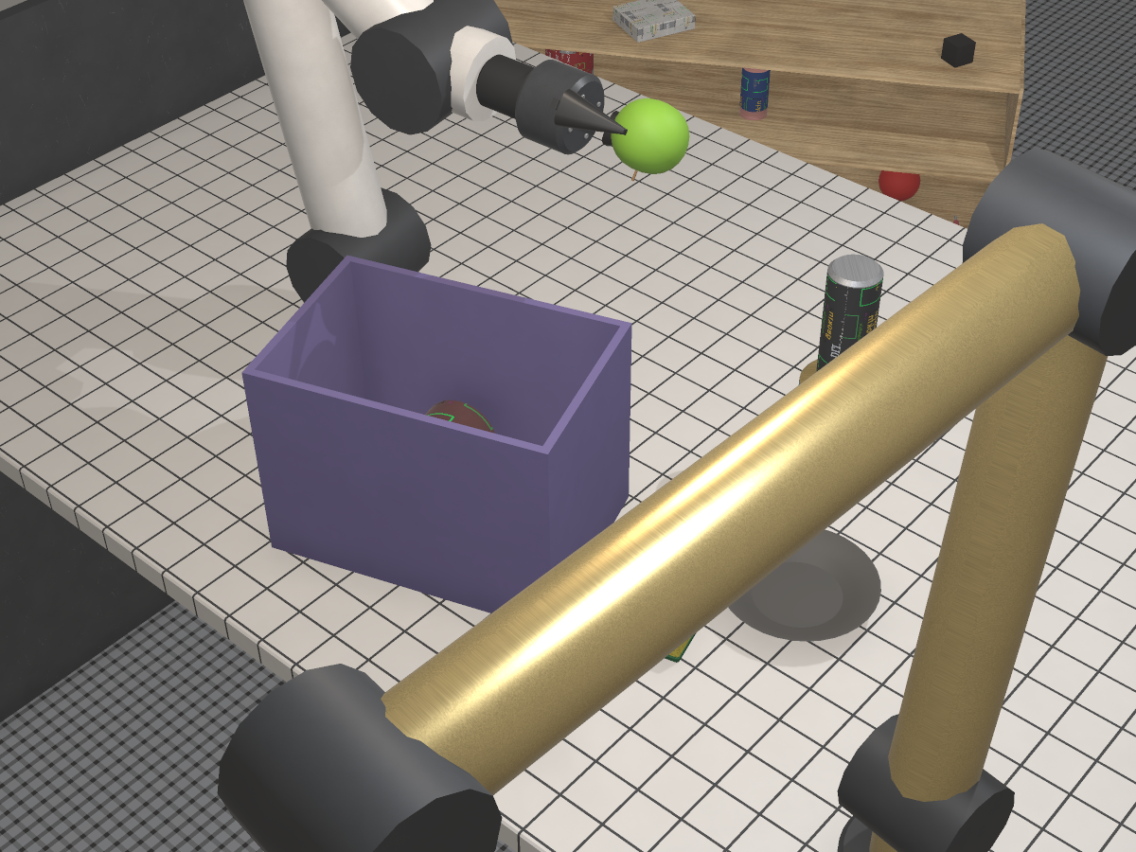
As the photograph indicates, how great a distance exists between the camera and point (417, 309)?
5.443 ft

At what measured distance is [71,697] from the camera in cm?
257.8

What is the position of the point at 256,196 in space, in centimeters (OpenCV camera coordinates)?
(-39.7, -29.2, 215.2)

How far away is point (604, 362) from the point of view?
1.529 metres

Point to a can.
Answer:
[848, 304]

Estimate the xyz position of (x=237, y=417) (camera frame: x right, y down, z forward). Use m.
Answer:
(-0.356, -0.010, 1.818)

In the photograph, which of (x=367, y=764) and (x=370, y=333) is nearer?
(x=367, y=764)

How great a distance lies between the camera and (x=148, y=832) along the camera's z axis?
2387 millimetres

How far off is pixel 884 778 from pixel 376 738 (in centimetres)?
62.0

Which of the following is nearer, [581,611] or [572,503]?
[581,611]

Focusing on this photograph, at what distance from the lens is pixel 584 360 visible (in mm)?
1614

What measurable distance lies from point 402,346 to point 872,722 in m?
0.591

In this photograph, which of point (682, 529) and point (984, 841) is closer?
point (682, 529)

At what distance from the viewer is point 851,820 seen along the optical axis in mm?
1369

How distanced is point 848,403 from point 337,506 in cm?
79.5

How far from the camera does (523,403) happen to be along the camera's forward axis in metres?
1.681

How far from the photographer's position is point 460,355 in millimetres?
1675

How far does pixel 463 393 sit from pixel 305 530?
8.42 inches
